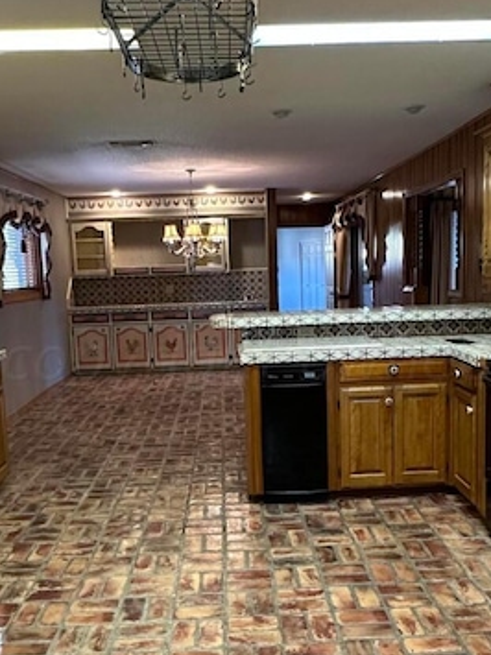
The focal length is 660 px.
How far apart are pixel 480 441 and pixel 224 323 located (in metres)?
1.87

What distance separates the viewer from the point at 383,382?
398cm

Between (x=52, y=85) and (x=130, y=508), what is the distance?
260cm

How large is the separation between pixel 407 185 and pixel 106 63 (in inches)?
172

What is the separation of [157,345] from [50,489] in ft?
16.2

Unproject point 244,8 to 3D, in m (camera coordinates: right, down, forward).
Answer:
(0.00, -0.94, 1.99)

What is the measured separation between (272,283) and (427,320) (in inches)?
205

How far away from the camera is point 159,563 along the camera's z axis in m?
3.25

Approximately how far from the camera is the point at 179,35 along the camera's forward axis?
6.87 feet

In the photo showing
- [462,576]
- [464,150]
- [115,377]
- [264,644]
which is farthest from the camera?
[115,377]

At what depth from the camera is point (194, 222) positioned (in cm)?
931

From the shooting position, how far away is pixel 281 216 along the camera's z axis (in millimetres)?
12466

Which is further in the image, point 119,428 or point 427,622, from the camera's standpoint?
point 119,428

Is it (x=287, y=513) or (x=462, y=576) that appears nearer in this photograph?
(x=462, y=576)

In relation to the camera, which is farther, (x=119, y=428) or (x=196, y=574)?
(x=119, y=428)

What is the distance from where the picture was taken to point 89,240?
30.8ft

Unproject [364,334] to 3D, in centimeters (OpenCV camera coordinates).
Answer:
(83, 7, 457)

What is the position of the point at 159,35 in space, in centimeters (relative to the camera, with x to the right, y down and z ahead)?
(-27, -92, 214)

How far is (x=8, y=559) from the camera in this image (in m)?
3.34

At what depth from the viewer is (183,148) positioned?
610cm

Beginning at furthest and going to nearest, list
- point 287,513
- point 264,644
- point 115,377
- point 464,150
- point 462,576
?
point 115,377, point 464,150, point 287,513, point 462,576, point 264,644

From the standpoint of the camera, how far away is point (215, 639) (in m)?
2.54

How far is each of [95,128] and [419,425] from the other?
10.8ft
